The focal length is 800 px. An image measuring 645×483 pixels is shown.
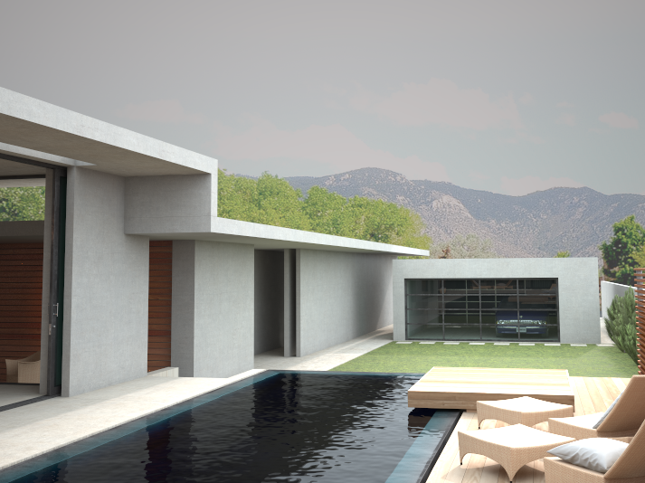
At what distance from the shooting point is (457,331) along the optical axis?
89.2 feet

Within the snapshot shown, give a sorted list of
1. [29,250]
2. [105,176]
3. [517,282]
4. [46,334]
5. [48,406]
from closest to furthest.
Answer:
[48,406] < [46,334] < [105,176] < [29,250] < [517,282]

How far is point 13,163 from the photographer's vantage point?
1128cm

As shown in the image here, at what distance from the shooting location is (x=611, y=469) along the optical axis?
5611mm

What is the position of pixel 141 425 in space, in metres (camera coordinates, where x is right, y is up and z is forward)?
(-2.07, -2.10, 9.35)

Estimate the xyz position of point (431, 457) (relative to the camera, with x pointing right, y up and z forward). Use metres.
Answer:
(1.03, -2.02, 7.61)

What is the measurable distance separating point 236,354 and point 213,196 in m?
5.89

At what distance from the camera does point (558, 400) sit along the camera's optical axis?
9.60 metres

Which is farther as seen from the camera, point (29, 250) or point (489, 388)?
point (29, 250)

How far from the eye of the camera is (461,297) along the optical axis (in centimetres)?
2718

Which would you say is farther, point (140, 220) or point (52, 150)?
point (140, 220)

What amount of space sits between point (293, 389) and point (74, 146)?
4771mm

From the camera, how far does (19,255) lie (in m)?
16.9

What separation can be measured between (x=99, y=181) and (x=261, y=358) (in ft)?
35.0

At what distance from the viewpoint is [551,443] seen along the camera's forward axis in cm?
681

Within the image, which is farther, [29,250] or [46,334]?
[29,250]

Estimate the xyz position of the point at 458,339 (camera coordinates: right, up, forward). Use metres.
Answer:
(4.59, -3.31, 27.14)

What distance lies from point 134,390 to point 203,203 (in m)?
2.99

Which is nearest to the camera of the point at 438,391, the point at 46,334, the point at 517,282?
the point at 438,391

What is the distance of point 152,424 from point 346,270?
60.2 ft

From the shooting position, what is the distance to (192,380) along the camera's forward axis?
13071 mm

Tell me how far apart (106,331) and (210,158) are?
3.08 meters

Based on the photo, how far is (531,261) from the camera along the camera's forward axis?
26471 mm
